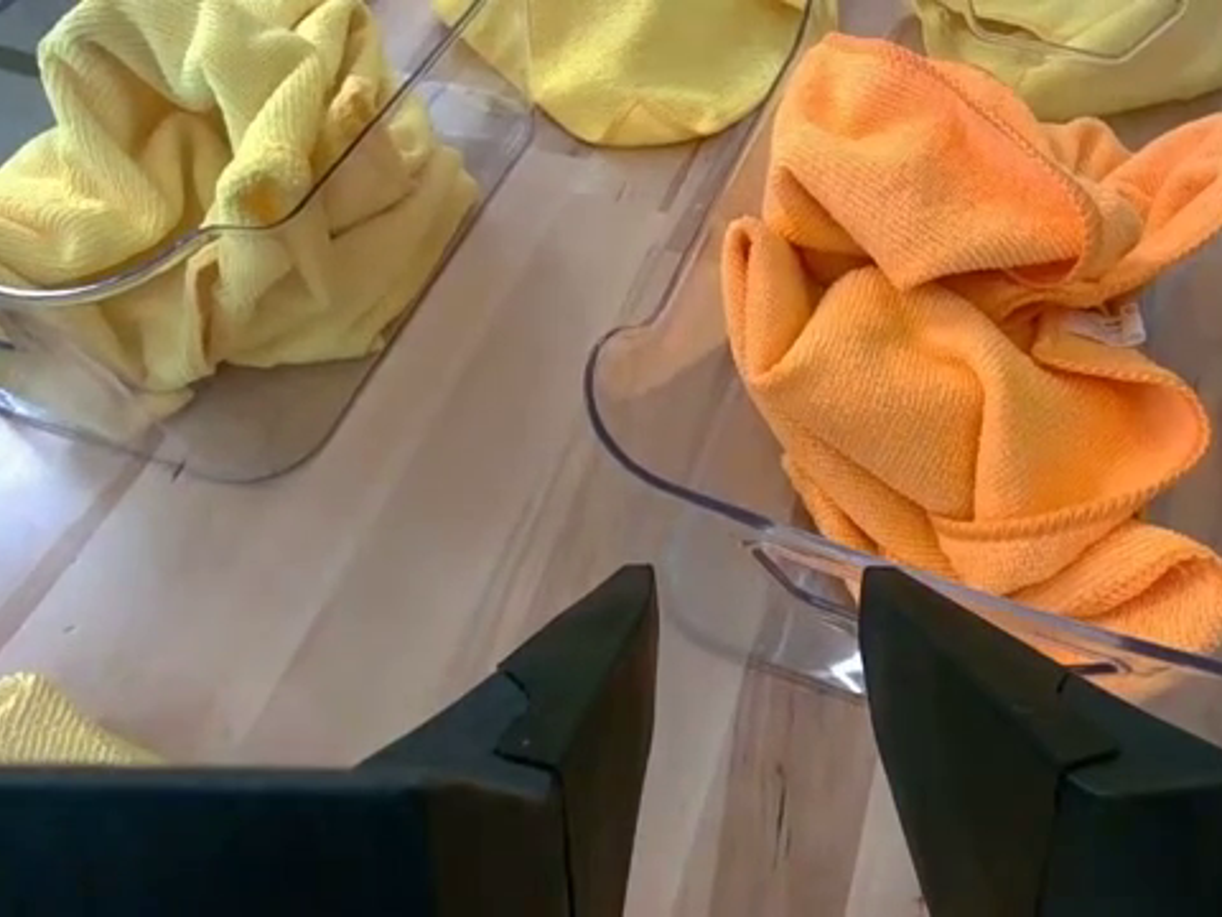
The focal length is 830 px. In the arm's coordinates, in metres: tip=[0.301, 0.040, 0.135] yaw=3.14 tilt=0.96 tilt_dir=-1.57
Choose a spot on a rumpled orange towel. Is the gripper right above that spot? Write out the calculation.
Rumpled orange towel: pixel (968, 357)
Spot straight below the gripper: (739, 836)
Error right in the image ≈ 0.068 m
Error up in the image ≈ 0.114 m
Image right, in the arm's axes = (cos(yaw), sin(yaw)) = (cos(3.14), sin(3.14)) = (-1.000, 0.002)
Image up, in the arm's axes = (-sin(yaw), cos(yaw)) = (-0.002, -1.000)
Move = error right · image right + error up · image up = 0.068 · (-1.000, 0.002) + 0.114 · (-0.002, -1.000) = (-0.068, -0.114) m
New position = tip + move = (0.301, 0.040) + (-0.068, -0.114) = (0.233, -0.074) m
Distance to move = √((-0.068)² + (-0.114)²) = 0.133 m
Lined up (within 0.02 m)? 0.133 ≥ 0.02, so no
